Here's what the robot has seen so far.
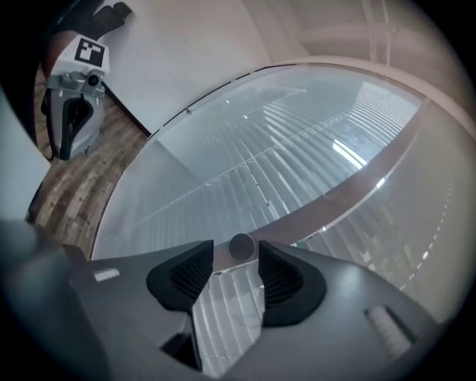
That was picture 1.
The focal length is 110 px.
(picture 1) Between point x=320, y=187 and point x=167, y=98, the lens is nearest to point x=320, y=187.
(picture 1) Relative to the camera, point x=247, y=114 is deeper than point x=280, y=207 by twenty-one centimetres.
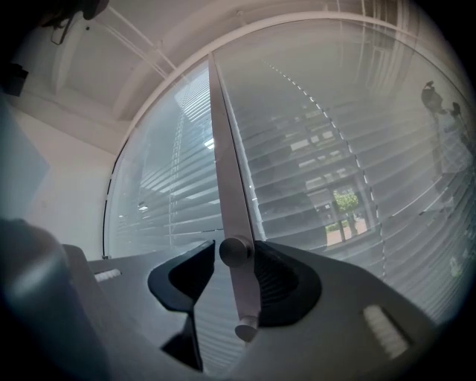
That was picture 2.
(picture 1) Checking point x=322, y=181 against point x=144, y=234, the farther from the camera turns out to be point x=144, y=234.
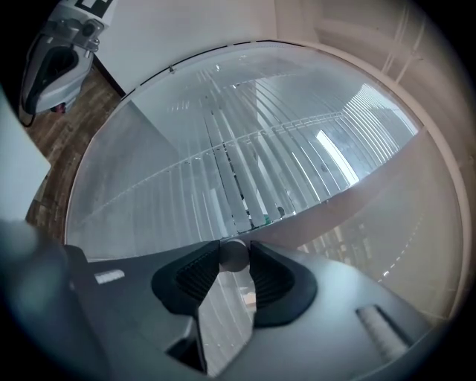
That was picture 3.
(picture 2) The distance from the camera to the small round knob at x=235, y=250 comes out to ten centimetres.
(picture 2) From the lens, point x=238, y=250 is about ten centimetres away.
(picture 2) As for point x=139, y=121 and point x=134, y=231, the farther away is point x=139, y=121.
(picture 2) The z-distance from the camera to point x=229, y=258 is ten centimetres.
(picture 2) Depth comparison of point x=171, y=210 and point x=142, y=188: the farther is point x=142, y=188.
